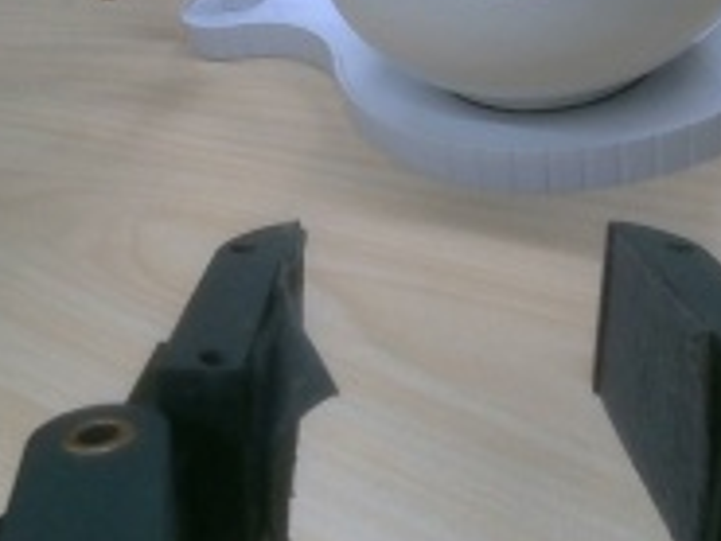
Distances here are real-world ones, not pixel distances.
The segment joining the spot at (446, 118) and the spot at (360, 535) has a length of 5 inches.
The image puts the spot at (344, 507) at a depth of 7 inches.
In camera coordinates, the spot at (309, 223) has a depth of 10 inches.
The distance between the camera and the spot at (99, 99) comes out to 14 inches.
